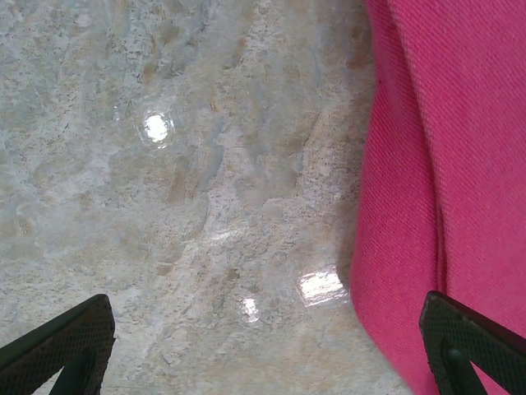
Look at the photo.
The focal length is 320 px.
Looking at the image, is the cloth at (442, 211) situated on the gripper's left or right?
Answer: right
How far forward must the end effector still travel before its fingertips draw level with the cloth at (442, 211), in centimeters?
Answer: 5.3 cm
